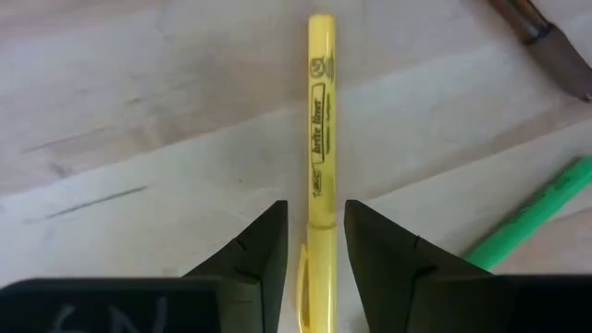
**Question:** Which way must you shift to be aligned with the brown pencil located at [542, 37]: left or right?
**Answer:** right

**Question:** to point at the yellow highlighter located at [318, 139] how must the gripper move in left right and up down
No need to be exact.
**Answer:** left: 0 centimetres, then up: 3 centimetres

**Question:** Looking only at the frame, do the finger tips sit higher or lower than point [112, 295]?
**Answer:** higher

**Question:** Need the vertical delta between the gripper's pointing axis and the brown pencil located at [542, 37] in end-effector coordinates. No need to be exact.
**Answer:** up: 6 centimetres

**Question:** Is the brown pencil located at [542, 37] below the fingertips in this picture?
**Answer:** no

